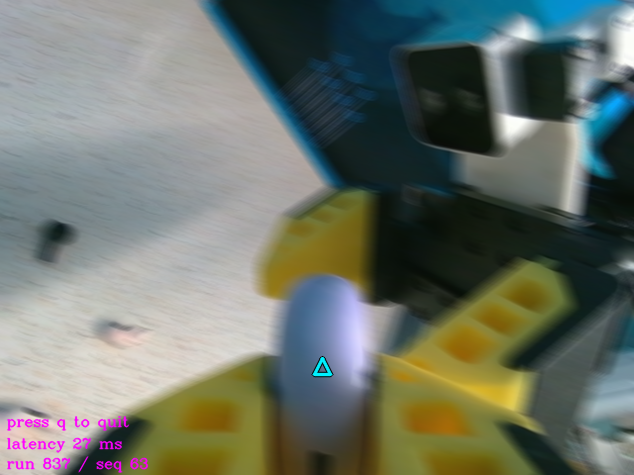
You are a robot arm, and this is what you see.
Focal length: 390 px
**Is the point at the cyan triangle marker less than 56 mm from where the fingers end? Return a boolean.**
True

